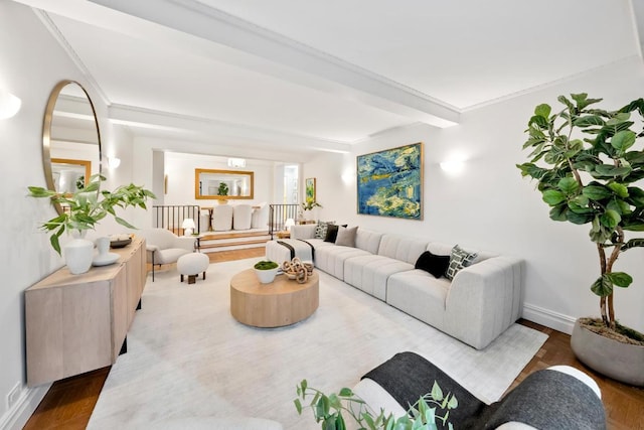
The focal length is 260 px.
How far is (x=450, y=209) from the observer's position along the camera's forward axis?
383cm

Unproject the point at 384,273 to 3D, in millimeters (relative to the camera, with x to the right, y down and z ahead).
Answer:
(832, 772, 3451)

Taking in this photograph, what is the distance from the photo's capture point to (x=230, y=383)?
1.96 meters

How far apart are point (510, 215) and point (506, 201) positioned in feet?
0.54

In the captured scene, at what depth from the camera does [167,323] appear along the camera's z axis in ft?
9.23

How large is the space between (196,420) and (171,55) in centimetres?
283

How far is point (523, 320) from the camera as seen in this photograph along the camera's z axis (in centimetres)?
305

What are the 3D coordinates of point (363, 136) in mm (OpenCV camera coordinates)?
(856, -1609, 5348)

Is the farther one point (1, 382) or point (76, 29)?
point (76, 29)

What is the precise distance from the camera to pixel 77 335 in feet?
5.86

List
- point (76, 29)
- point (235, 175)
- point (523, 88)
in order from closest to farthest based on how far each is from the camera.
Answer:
point (76, 29) → point (523, 88) → point (235, 175)

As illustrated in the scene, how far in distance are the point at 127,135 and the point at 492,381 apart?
21.0 feet

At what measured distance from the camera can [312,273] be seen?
3396 millimetres

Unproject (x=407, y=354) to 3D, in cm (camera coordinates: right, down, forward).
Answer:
(52, 86, 161)

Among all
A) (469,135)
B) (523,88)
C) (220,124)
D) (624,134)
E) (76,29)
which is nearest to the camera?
(624,134)

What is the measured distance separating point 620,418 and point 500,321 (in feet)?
3.19

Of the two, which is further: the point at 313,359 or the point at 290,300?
the point at 290,300

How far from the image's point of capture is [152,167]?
18.4 feet

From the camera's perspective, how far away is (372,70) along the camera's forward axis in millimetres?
2654

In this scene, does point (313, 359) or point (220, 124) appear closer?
point (313, 359)

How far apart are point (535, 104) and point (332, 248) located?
3439 millimetres

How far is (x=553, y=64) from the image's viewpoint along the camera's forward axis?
2.46m

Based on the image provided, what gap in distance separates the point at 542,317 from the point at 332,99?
3591 millimetres
